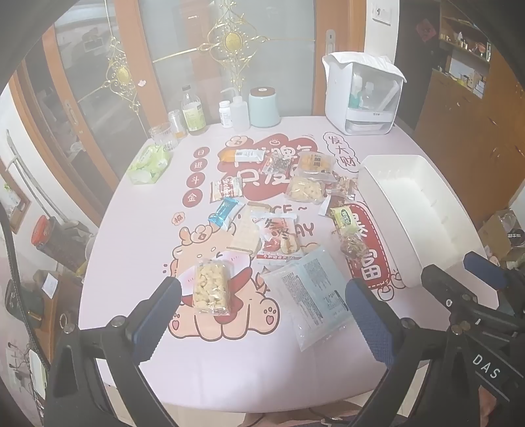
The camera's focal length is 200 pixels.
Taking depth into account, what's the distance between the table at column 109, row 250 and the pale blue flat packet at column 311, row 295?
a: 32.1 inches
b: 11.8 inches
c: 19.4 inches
c
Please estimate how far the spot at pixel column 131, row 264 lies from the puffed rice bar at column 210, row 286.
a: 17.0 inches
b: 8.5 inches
b
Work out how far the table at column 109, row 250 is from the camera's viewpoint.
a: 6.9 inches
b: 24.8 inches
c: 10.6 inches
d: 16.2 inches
d
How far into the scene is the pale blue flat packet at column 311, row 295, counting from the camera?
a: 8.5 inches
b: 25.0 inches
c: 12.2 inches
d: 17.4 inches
c
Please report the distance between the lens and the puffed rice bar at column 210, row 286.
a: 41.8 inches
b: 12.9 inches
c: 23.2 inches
b
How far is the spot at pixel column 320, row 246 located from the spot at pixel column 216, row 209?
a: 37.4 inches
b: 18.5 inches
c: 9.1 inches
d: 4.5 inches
c
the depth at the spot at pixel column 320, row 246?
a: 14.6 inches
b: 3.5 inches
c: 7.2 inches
a
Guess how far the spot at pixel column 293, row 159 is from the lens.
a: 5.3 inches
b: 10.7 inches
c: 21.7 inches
c
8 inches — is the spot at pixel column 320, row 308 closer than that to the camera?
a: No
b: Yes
a
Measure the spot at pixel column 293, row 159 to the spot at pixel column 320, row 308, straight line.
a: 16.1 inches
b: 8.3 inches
a
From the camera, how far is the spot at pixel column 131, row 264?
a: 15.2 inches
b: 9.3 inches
a
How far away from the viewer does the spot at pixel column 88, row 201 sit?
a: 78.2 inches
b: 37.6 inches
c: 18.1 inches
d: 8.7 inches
b
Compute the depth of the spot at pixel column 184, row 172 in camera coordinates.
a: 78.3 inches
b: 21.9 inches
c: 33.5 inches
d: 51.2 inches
b
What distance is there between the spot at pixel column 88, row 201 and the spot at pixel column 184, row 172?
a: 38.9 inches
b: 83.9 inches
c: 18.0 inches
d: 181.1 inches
a
